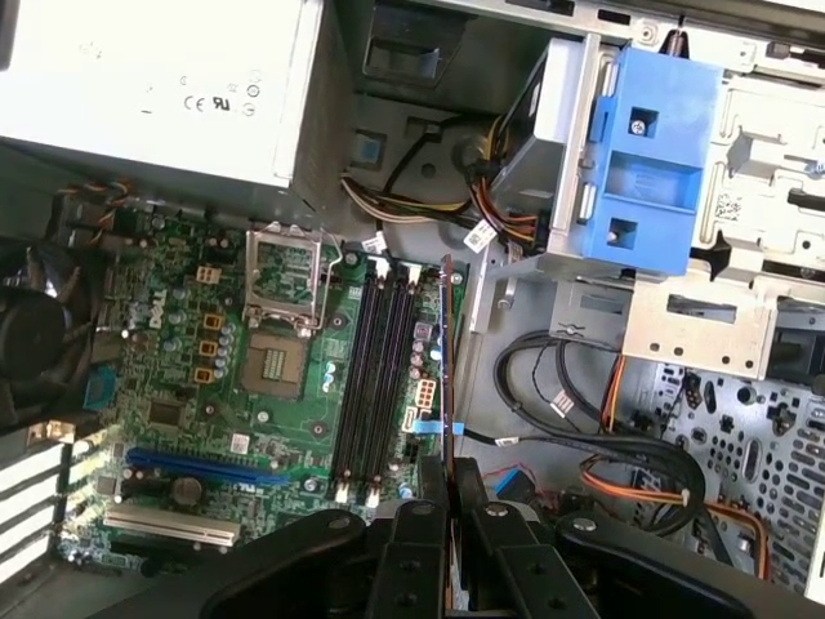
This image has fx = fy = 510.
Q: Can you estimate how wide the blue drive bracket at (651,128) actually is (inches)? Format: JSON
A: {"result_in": 1.7}
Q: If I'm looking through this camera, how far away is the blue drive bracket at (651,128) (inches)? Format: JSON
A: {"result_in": 7.7}
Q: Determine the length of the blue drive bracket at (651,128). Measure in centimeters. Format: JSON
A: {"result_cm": 8.1}
